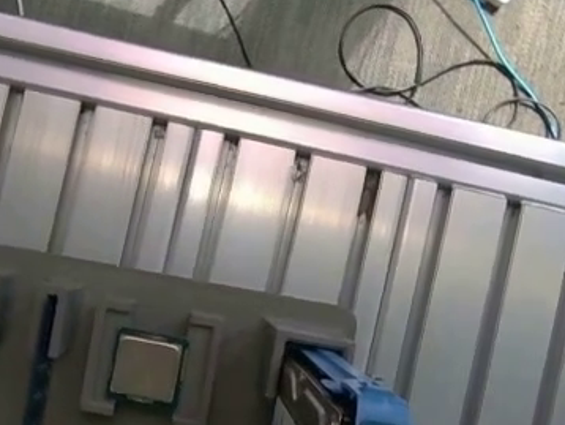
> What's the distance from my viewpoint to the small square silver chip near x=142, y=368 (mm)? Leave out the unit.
306
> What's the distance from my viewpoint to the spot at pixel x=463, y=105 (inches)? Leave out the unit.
49.6
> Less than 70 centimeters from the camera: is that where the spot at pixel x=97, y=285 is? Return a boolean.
True
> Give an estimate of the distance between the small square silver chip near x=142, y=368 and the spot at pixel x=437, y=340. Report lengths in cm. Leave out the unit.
16.0
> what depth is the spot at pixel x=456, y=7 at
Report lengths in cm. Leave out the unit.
126.4
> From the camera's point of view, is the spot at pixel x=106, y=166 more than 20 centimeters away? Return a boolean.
True
